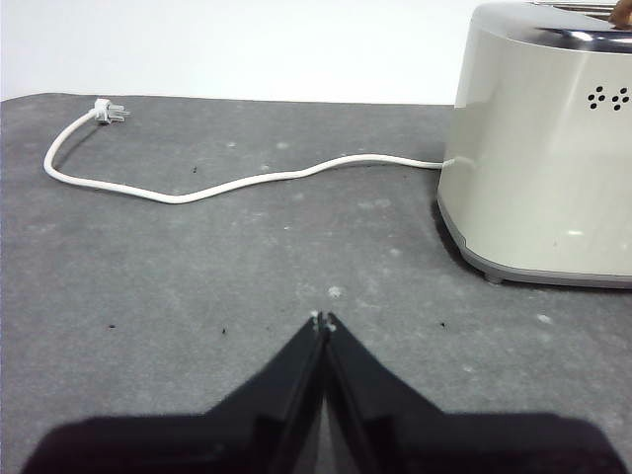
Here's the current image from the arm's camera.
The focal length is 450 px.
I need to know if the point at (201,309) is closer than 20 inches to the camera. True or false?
True.
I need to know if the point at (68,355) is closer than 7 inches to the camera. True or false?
False.
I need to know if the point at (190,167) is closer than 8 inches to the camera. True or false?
False.
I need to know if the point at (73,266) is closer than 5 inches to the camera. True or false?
False.
